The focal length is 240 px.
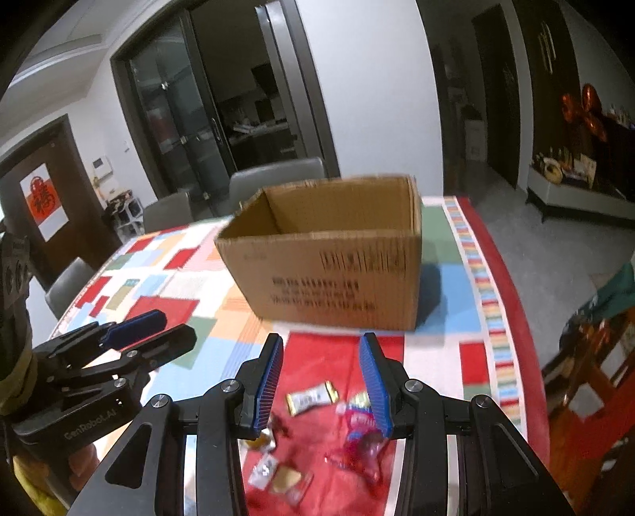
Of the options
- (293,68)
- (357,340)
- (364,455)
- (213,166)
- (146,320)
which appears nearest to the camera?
(146,320)

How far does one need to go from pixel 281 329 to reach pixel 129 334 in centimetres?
22.7

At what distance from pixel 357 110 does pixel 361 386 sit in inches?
49.58

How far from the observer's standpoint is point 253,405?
0.07 metres

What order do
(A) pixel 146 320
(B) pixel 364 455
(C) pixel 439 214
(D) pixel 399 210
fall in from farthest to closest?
(C) pixel 439 214, (D) pixel 399 210, (B) pixel 364 455, (A) pixel 146 320

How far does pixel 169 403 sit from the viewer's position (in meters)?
0.07

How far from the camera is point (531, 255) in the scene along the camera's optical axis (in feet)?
3.95

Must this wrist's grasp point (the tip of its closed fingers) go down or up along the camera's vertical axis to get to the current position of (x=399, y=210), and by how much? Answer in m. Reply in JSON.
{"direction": "up", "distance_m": 0.127}

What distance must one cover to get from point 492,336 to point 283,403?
0.27 metres

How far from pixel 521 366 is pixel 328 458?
243 millimetres

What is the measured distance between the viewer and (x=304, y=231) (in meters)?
0.41

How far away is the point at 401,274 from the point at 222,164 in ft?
5.64

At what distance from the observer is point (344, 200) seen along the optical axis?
34.5 centimetres

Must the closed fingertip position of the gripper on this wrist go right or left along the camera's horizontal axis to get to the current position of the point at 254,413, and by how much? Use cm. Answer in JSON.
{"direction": "left", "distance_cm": 2.3}

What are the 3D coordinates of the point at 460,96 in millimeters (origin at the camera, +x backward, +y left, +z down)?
(-2349, -1953, -2486)

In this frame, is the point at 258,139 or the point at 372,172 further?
the point at 258,139

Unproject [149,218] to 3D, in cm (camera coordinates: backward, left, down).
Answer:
(-89.9, 78.2, -24.9)

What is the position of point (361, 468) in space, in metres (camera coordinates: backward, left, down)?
(-0.168, -0.037, 0.177)

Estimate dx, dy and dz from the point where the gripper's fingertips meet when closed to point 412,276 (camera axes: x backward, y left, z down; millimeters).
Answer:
(-96, -87, -33)

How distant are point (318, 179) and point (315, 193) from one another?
0.35 meters

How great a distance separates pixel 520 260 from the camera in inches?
47.43

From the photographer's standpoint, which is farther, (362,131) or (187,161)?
(187,161)

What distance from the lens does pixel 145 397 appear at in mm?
283

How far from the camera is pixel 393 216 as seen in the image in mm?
339

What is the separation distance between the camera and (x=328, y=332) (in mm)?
325

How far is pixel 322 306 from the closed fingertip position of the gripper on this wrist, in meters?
0.17
